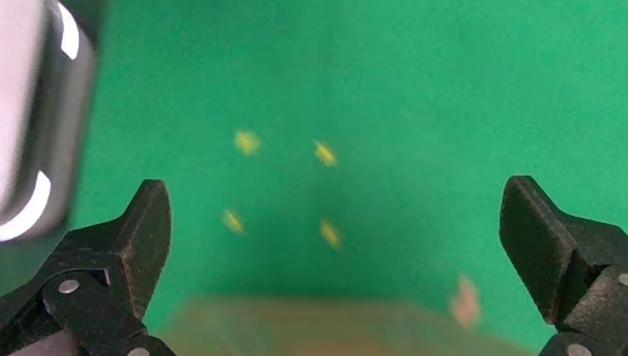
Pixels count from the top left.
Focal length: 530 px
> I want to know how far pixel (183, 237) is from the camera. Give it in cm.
37.6
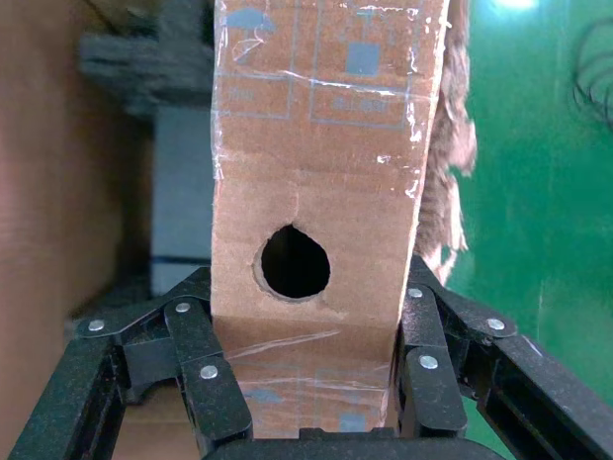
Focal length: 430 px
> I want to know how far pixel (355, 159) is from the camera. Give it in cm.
9.9
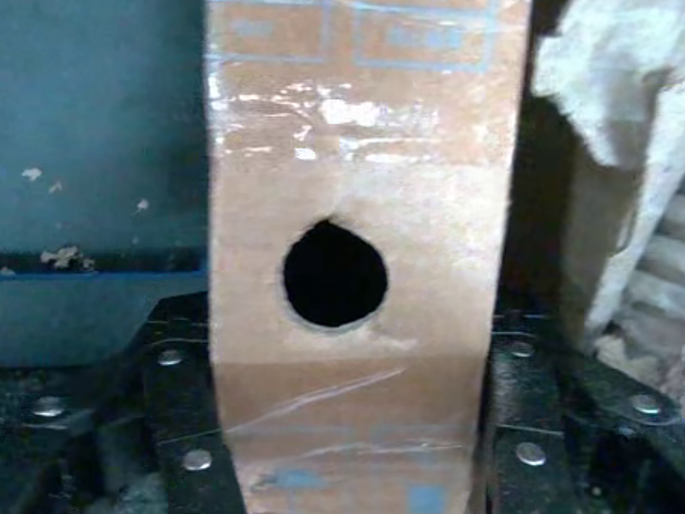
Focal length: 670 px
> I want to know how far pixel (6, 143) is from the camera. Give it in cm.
21.0
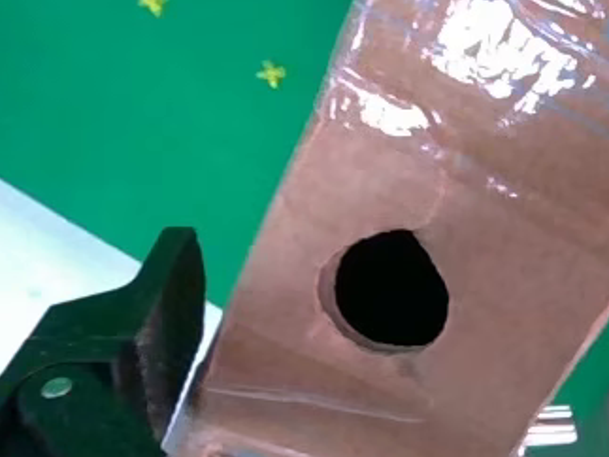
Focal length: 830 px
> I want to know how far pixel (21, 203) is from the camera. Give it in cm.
40.6
